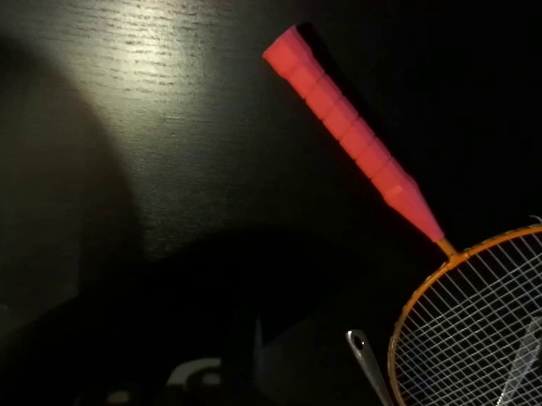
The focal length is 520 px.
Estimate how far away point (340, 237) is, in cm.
47.5
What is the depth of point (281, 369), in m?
0.562
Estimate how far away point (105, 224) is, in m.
0.511
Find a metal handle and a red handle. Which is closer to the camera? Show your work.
Metal handle: at (357, 340), depth: about 52.5 cm
Red handle: at (290, 58), depth: about 38.7 cm
Compare the depths: 38.7 < 52.5
Closer to the camera: red handle
